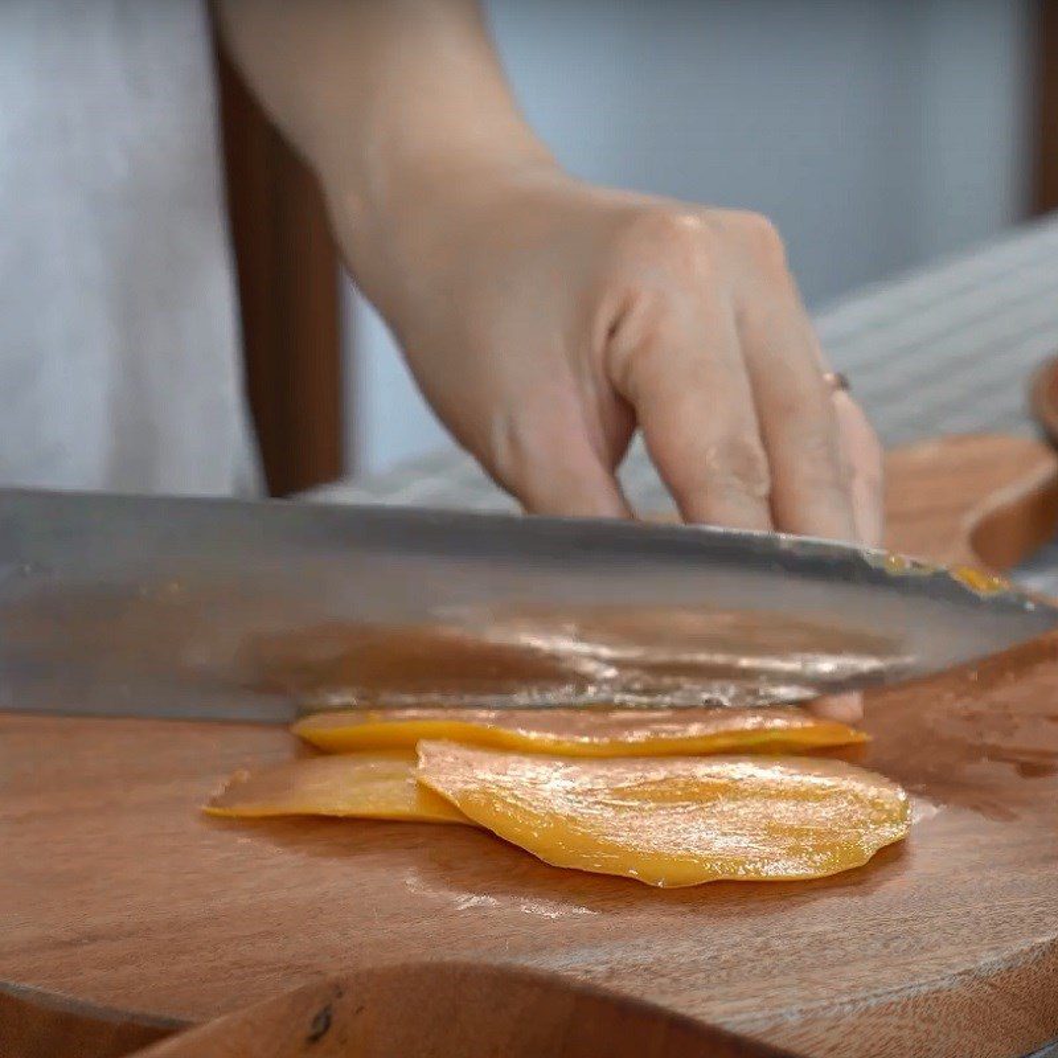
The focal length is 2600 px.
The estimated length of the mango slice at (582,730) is 5 inches.
